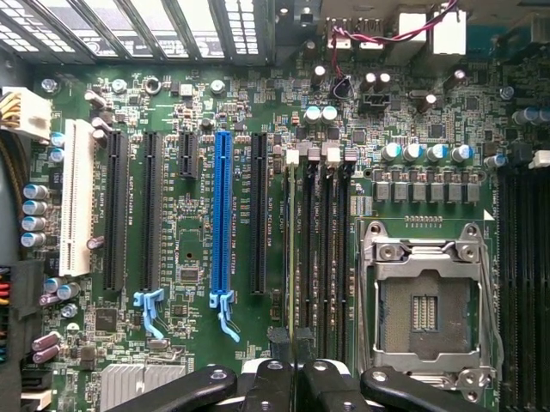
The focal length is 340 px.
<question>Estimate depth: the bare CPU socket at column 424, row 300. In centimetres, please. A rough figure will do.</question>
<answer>around 19 cm</answer>
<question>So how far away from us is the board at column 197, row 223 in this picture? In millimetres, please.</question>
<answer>around 199 mm</answer>
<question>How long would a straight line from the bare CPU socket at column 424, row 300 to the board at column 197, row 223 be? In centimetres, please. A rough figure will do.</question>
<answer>around 14 cm</answer>
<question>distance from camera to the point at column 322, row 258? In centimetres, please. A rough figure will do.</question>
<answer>around 20 cm</answer>
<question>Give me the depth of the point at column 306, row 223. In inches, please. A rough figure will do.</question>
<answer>around 8 in</answer>
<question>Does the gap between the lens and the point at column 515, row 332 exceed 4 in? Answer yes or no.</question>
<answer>yes</answer>
